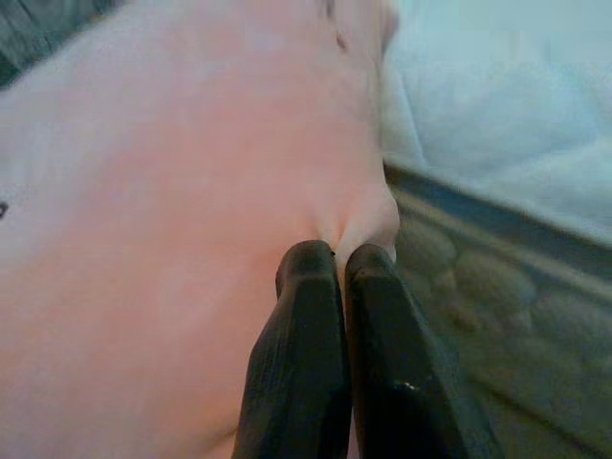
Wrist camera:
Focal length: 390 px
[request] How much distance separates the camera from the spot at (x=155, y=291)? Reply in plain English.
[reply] In this image, the depth of the spot at (x=155, y=291) is roughly 4.3 in.
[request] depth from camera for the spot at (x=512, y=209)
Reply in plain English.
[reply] The camera is separated from the spot at (x=512, y=209) by 10.2 in.
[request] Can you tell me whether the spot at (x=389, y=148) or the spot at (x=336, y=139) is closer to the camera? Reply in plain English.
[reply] Depth-wise, of the spot at (x=389, y=148) and the spot at (x=336, y=139), the nearer is the spot at (x=336, y=139).
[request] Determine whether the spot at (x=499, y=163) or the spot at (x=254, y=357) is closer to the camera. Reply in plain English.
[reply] The spot at (x=499, y=163) and the spot at (x=254, y=357) differ in depth, and the closer of them is the spot at (x=254, y=357).
